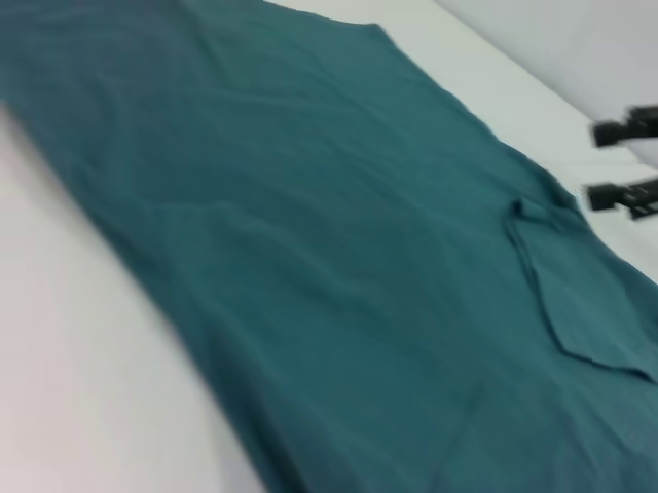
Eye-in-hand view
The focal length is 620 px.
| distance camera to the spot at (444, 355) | 37.4 centimeters |
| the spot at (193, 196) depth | 39.7 centimeters |
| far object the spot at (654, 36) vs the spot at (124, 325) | the spot at (654, 36) |
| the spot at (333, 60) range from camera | 69.9 centimeters |
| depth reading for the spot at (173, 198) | 38.7 centimeters |
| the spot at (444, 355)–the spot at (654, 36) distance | 71.7 centimeters |
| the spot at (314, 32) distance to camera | 74.8 centimeters |
